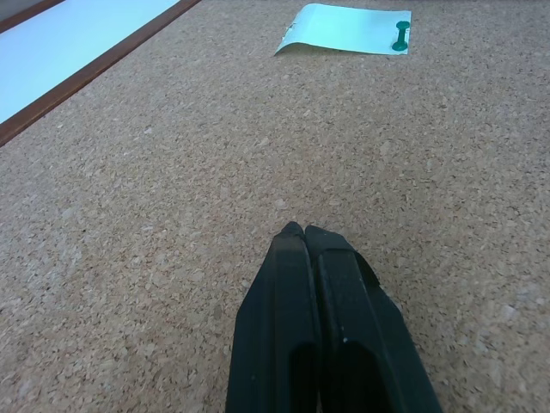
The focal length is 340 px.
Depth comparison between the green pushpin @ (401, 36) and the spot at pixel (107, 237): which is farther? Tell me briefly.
The green pushpin @ (401, 36).
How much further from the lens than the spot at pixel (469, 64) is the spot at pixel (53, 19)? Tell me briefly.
Roughly 7.8 in farther from the camera.
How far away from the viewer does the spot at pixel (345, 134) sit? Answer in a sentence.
The depth is 5.5 in.
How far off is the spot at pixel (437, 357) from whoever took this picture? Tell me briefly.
Approximately 3.2 in.
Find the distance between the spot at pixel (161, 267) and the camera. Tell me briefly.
4.4 in or so.
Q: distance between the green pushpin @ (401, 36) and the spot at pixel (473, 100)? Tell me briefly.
Looks like 2.2 in.
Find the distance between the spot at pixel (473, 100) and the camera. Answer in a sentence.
That's 5.5 in.
